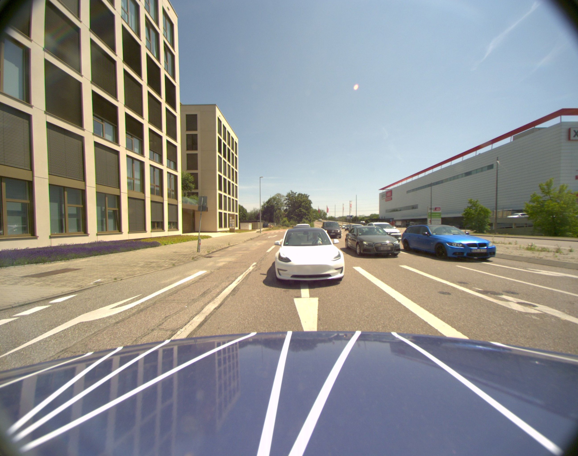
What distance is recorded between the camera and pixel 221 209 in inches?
1512

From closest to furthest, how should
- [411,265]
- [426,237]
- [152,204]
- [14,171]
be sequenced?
[411,265] < [426,237] < [14,171] < [152,204]

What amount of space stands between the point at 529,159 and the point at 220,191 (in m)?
84.9

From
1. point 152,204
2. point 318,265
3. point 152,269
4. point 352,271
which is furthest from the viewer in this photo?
point 152,204

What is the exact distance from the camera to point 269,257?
34.3ft

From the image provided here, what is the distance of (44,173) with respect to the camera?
1135 cm

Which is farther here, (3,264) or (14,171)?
(14,171)

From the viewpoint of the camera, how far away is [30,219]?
1092cm

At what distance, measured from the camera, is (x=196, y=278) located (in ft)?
23.9

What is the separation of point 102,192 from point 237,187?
3619cm

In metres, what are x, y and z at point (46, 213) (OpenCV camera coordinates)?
(-13.71, -0.94, 11.43)

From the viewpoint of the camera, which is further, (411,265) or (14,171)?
(14,171)

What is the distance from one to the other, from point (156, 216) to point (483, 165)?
100 metres

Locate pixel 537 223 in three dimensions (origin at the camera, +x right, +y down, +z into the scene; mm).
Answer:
(34139, -954, 28055)

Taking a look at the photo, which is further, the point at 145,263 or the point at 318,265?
the point at 145,263

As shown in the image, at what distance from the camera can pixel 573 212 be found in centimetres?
2574

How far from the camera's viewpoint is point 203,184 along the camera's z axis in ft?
120

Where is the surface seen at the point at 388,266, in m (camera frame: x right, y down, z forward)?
(3.71, 1.36, 7.63)

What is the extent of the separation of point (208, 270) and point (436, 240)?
381 inches

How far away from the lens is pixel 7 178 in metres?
9.94

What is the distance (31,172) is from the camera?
10.8 m

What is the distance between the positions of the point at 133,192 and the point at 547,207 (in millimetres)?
47414

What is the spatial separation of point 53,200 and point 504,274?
22.0 m
